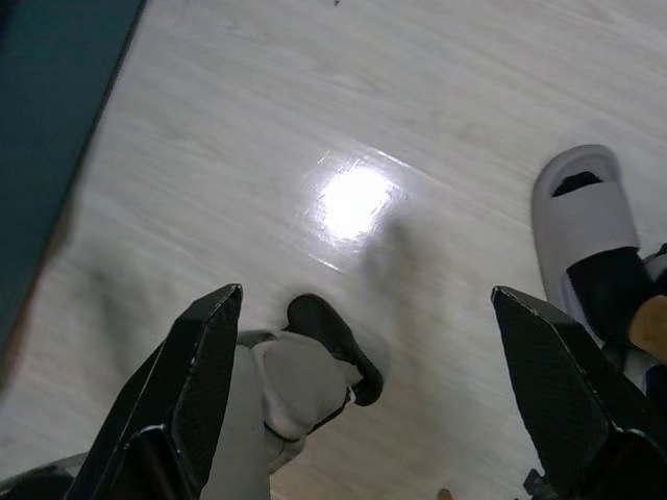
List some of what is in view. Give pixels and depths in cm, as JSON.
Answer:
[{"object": "slipper", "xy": [584, 224], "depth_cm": 54.4}]

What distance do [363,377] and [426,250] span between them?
0.196 meters

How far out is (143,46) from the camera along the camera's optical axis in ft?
2.002

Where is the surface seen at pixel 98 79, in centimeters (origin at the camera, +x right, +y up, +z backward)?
(-32.2, 22.7, -57.6)

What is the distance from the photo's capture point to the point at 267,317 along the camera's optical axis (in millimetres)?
615

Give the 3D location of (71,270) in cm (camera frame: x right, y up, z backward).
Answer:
(-39.5, -3.8, -63.5)

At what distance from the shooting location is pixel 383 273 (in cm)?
59.7

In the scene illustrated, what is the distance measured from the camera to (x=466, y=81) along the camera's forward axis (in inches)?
22.52

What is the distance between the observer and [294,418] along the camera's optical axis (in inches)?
10.63

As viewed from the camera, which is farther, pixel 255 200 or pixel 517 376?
pixel 255 200

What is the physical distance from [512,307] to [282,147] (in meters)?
0.534

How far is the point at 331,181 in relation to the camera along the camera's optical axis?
0.597 meters

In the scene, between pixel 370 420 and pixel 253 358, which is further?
pixel 370 420

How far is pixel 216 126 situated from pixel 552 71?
46.8 centimetres

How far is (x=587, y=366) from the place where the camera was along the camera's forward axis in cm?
7.5

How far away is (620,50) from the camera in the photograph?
1.796 feet

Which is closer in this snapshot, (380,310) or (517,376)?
(517,376)

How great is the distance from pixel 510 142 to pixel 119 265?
23.17 inches
